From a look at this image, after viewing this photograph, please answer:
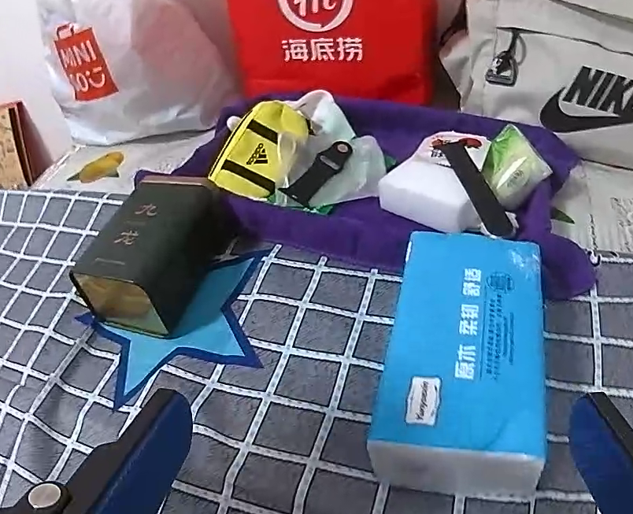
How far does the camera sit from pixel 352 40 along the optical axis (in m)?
0.492

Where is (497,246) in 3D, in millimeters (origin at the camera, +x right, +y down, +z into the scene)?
(115, -7, 293)

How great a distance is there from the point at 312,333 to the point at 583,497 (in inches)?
8.21

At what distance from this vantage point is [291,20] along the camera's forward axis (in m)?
0.497

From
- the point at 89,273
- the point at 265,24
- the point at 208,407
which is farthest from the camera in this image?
the point at 265,24

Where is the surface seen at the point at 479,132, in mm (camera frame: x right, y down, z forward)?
(166, -130, 470)

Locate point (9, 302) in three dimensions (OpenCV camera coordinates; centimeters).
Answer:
(-30.4, 4.3, 40.7)

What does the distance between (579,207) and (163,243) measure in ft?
1.177

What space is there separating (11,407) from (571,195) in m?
0.521

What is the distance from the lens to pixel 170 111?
556mm

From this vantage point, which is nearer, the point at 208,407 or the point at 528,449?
the point at 528,449

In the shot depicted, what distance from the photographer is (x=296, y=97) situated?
1.780ft

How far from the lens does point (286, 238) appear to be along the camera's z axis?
398mm

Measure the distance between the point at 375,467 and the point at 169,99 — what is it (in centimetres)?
47.8

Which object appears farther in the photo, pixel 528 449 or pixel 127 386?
pixel 127 386

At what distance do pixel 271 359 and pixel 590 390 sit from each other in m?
0.214

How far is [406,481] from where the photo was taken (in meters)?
0.238

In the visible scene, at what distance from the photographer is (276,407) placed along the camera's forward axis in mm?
299

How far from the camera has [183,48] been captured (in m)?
0.525

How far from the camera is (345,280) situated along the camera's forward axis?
0.371 meters

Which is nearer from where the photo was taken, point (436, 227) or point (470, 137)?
point (436, 227)

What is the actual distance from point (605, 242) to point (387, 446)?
0.284 metres

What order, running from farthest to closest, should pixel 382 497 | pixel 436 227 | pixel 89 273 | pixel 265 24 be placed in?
pixel 265 24, pixel 436 227, pixel 89 273, pixel 382 497
